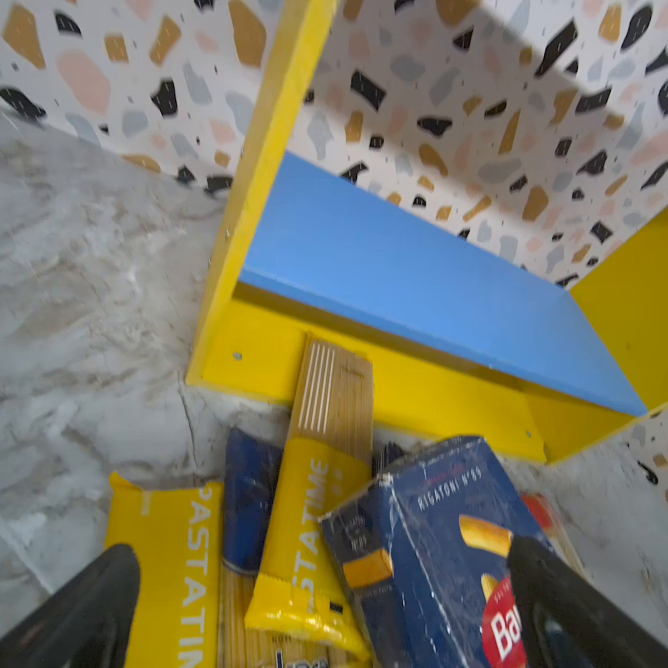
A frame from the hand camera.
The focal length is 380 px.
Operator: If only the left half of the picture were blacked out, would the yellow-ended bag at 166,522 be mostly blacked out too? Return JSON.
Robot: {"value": "yes"}
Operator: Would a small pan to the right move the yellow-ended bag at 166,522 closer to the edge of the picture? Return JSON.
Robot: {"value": "yes"}
